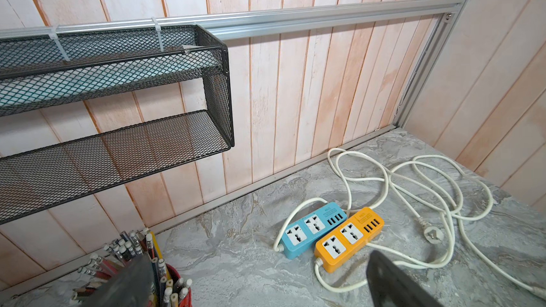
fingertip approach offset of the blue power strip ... 25.0 centimeters.
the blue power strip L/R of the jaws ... Right.
